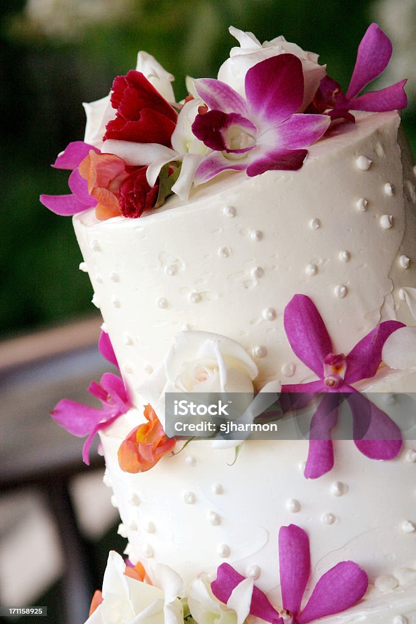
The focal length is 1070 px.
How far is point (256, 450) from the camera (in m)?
0.45
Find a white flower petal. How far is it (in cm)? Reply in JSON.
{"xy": [137, 152], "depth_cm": 46.5}
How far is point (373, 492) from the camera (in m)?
0.45
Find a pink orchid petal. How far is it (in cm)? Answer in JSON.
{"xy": [293, 566], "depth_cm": 44.9}
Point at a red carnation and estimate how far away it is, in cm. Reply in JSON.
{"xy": [139, 111], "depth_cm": 46.4}
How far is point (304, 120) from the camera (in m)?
0.45
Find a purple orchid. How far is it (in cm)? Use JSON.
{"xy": [339, 382], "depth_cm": 43.7}
